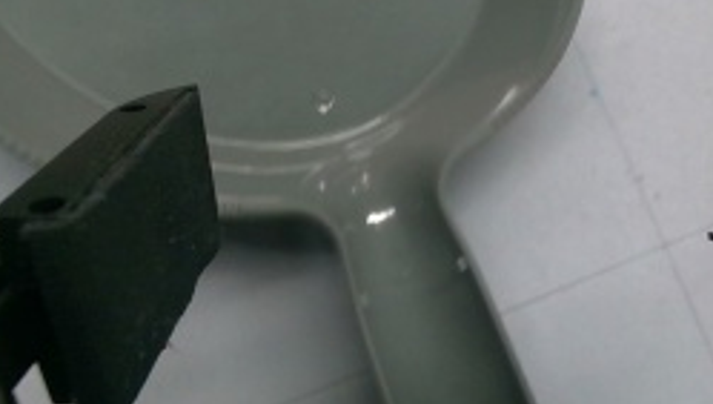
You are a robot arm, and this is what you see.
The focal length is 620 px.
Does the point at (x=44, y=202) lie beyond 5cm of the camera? yes
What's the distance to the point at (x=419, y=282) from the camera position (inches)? Looks like 6.1in.
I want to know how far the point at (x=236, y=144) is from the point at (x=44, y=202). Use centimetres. That's roughly 9.8cm.
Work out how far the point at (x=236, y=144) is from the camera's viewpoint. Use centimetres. The point at (x=236, y=144) sits about 16.9cm away.
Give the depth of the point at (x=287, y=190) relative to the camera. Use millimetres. 165mm, roughly.
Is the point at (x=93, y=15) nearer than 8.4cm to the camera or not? no
